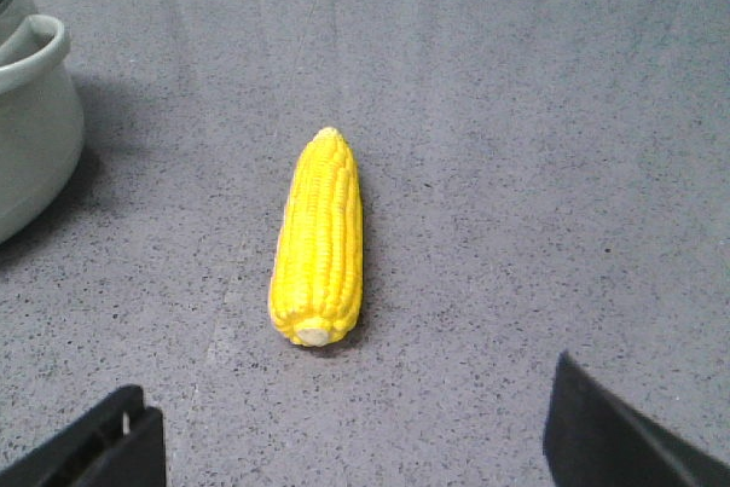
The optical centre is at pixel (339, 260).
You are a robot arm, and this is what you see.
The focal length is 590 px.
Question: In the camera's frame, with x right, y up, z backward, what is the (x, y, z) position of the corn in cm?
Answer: (-1.3, -2.0, -31.0)

